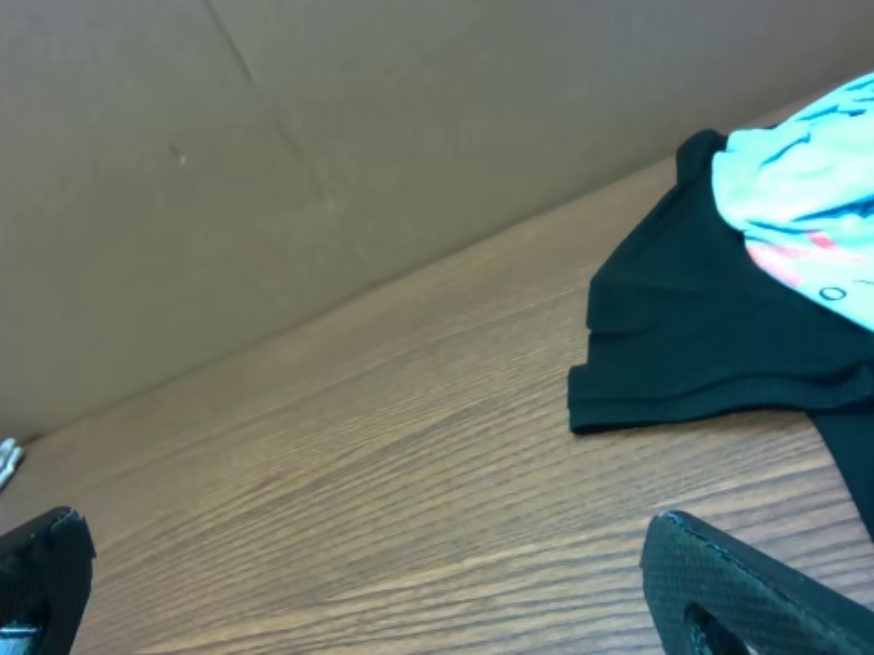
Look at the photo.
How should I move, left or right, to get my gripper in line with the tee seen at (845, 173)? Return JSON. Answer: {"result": "right"}
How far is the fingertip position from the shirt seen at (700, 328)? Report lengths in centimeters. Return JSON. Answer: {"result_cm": 31.2}
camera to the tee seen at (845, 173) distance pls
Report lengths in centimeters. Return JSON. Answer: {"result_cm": 35.2}
